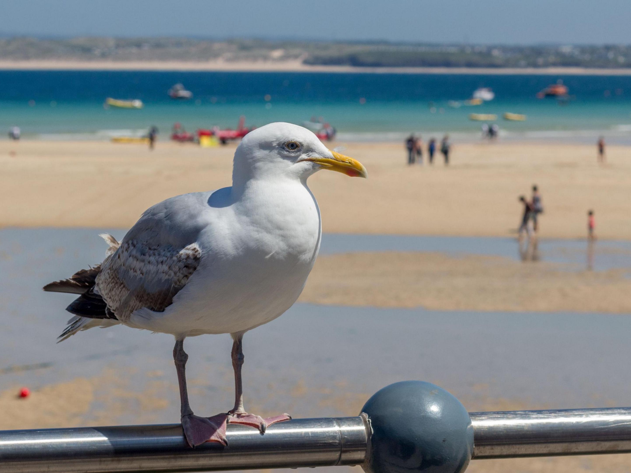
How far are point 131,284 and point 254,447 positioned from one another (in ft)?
2.88

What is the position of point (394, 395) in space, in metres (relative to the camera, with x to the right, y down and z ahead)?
(0.21, 0.42, 2.26)

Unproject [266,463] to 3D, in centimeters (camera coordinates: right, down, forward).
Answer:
(-13, 61, 234)

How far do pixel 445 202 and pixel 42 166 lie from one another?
17465 millimetres

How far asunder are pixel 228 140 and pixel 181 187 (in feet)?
73.2

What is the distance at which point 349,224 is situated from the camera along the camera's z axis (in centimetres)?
2445

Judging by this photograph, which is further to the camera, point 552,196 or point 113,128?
point 113,128

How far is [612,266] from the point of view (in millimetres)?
18870

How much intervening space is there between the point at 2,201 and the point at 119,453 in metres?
27.3

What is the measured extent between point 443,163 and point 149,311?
38.8 metres

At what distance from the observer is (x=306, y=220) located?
8.51 ft

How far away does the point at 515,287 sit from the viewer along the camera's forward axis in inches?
653

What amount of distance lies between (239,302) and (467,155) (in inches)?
1706

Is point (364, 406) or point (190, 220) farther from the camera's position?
point (190, 220)

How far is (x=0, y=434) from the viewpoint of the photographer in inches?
84.8

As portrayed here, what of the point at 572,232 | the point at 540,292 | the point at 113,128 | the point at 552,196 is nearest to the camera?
the point at 540,292

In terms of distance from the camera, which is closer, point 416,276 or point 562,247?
point 416,276

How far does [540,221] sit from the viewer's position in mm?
25028

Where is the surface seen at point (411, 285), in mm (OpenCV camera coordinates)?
(1871, 950, 16813)

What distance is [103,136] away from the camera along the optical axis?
5971 centimetres

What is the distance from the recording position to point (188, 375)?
436 inches

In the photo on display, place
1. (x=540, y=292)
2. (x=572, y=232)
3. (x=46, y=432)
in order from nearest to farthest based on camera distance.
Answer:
(x=46, y=432) < (x=540, y=292) < (x=572, y=232)

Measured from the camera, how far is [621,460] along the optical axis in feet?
29.6
